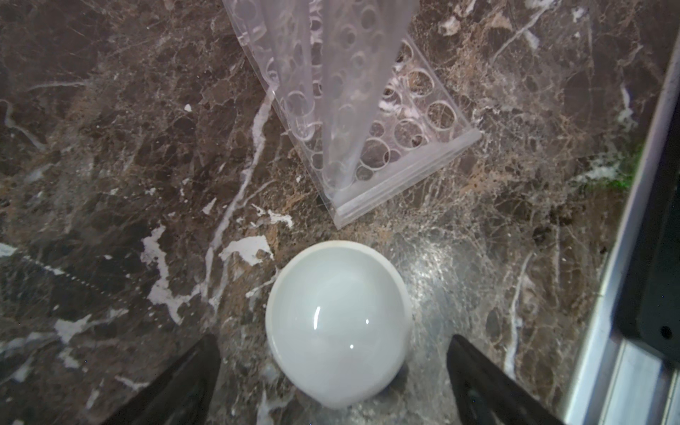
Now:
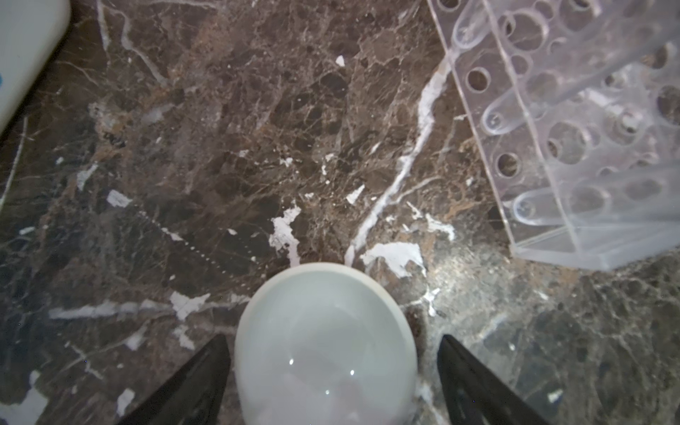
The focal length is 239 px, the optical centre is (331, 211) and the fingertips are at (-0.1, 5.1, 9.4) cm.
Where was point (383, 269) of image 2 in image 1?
[238, 261]
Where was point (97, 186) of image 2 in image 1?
out of view
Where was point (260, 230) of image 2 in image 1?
[132, 250]
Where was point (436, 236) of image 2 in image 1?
[278, 226]
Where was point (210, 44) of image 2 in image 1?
[81, 112]
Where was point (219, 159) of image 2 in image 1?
[93, 199]
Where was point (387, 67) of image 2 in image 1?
[225, 106]
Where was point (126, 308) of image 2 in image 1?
[14, 344]
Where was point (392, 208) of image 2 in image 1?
[240, 211]
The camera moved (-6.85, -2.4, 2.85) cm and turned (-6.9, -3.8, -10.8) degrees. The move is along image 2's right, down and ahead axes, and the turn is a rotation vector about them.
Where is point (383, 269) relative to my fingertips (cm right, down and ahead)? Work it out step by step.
In image 1: (238, 261)
Lens distortion: small
With the camera's turn undone = (238, 261) rotated by (6.9, 3.8, 10.8) degrees = (252, 215)
Parallax in x = 252 - 383 = -131 px
Pixels from centre = 252 - 331 = -79 px
Depth = (focal length · move right - pixels from centre · move ahead) / parallax = (239 · (-6.85) - (-79) · 2.85) / (-131) = (-1637.15 - (-225.15)) / (-131) = -1412 / (-131) = 10.8 cm
Right of the camera = (x - centre x) · depth / focal length = (383 - 331) · 10.8 / 239 = 2.3 cm
Down from the camera = (y - centre y) · depth / focal length = (269 - 211) · 10.8 / 239 = 2.6 cm
Offset = (right, down, depth) - fingertips = (2.3, 2.6, 10.8) - (-0.1, 5.1, 9.4) = (2.4, -2.5, 1.4) cm
Between the fingers? no
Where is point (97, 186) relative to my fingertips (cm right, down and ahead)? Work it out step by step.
In image 1: out of view, so can't triangulate
Estimated depth ≈ 11.3 cm
Right of the camera = (x - centre x) · depth / focal length = (97 - 331) · 11.3 / 239 = -11.1 cm
Down from the camera = (y - centre y) · depth / focal length = (186 - 211) · 11.3 / 239 = -1.2 cm
Offset = (right, down, depth) - fingertips = (-11.1, -1.2, 11.3) - (-0.1, 5.1, 9.4) = (-11.0, -6.3, 1.9) cm
Between the fingers? no
